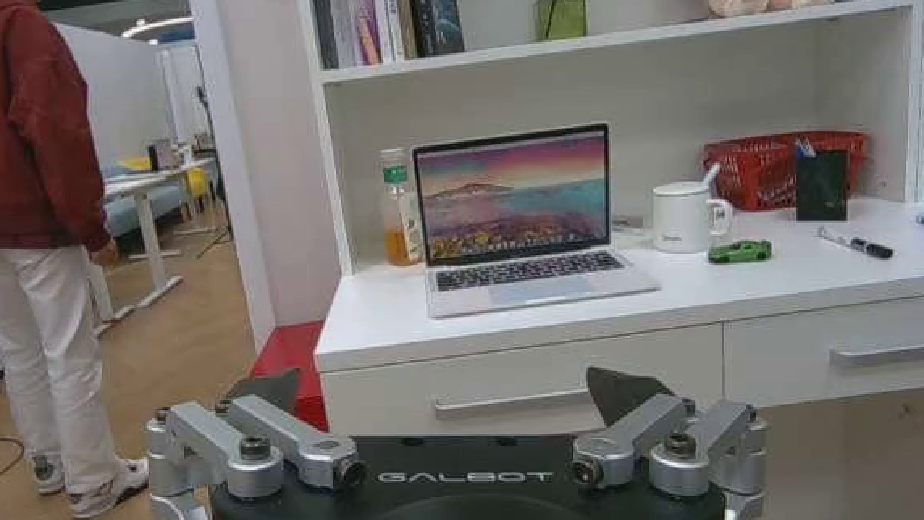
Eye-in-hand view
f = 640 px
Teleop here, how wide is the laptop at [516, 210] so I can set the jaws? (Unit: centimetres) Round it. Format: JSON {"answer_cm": 29}
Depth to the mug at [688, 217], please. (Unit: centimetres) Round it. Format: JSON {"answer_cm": 96}
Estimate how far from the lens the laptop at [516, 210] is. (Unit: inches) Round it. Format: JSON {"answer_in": 39}
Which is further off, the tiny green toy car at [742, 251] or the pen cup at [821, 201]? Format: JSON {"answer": "pen cup"}
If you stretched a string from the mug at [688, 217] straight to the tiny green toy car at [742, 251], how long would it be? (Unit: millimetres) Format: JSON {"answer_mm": 96}
